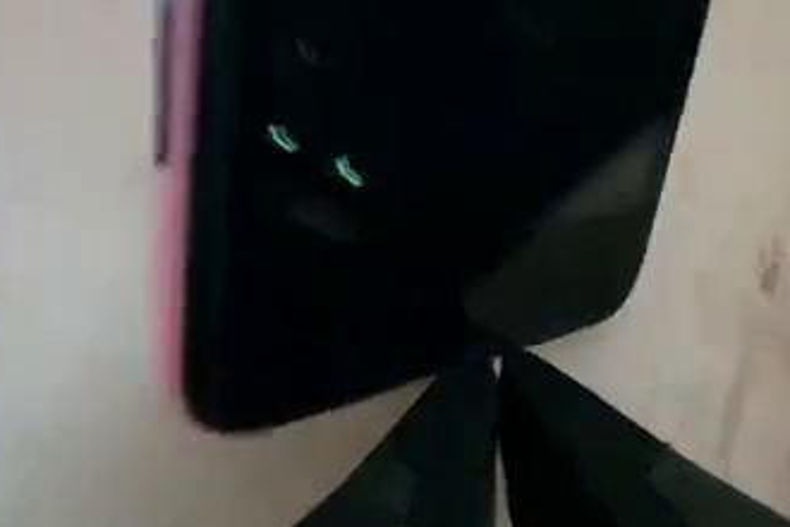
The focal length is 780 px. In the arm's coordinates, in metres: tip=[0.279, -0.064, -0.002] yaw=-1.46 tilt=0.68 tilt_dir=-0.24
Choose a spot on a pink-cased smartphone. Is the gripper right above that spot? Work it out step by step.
Pink-cased smartphone: at (427, 75)
Going straight down, the gripper lands at: (488, 388)
Offset right in the image ≈ -0.019 m
Offset up in the image ≈ 0.029 m
Image right, in the arm's axes = (cos(yaw), sin(yaw)) = (cos(-1.46), sin(-1.46)) = (0.111, -0.994)
Image up, in the arm's axes = (-sin(yaw), cos(yaw)) = (0.994, 0.111)
Move = offset right · image right + offset up · image up = -0.019 · (0.111, -0.994) + 0.029 · (0.994, 0.111) = (0.027, 0.022) m
Goal = tip + move = (0.279, -0.064) + (0.027, 0.022) = (0.306, -0.042) m
Distance to move = √(0.027² + 0.022²) = 0.035 m
Lined up (within 0.02 m)? 0.035 ≥ 0.02, so no
